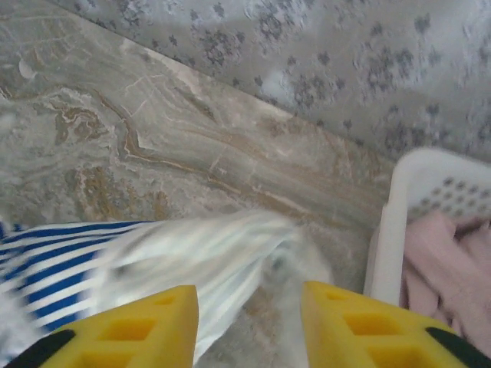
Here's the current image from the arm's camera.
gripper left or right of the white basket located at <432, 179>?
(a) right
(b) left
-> (b)
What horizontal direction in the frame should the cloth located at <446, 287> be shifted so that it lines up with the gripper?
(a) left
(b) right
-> (a)
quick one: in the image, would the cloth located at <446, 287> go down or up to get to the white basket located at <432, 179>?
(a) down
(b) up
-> (b)
